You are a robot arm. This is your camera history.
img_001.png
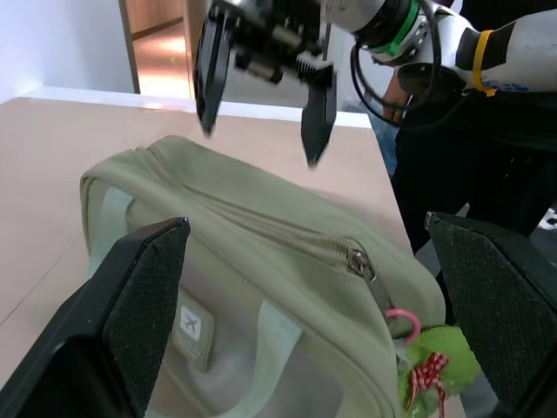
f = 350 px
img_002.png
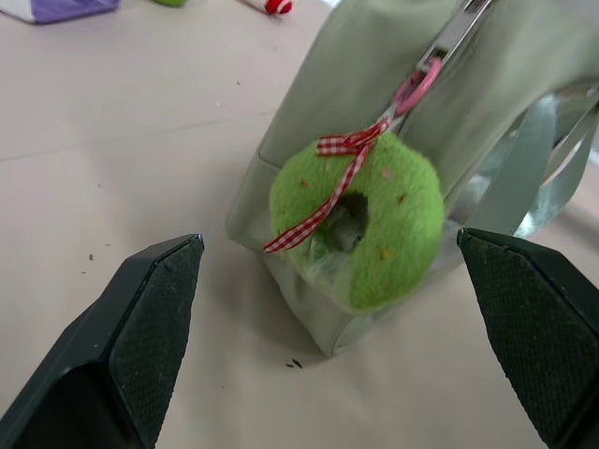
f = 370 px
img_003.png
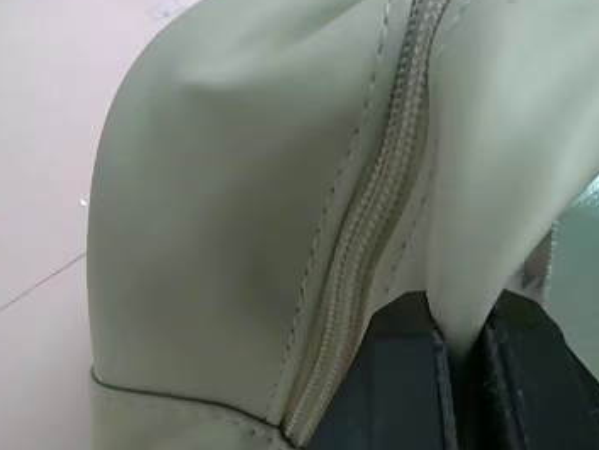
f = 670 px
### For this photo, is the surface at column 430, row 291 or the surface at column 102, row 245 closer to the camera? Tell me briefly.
The surface at column 430, row 291.

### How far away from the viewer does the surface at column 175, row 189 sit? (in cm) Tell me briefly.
Somewhere near 11.8 centimeters.

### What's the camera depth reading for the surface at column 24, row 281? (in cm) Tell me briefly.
The surface at column 24, row 281 sits about 26.4 centimeters away.

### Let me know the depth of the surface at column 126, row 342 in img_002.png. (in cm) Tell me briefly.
Somewhere near 6.1 centimeters.

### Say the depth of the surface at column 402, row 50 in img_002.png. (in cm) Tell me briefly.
Around 13.3 centimeters.

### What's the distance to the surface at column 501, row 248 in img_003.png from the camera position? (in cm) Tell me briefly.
7.9 centimeters from the camera.

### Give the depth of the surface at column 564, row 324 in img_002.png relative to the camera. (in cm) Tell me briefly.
I'd say 6.3 centimeters.

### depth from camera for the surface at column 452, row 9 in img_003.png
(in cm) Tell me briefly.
About 9.5 centimeters from the camera.

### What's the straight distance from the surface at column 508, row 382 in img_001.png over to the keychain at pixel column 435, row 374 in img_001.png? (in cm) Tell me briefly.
They're about 13.9 centimeters apart.

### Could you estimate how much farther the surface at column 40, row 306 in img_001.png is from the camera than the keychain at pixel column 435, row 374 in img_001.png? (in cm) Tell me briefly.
The surface at column 40, row 306 in img_001.png sits 12.0 centimeters further back.

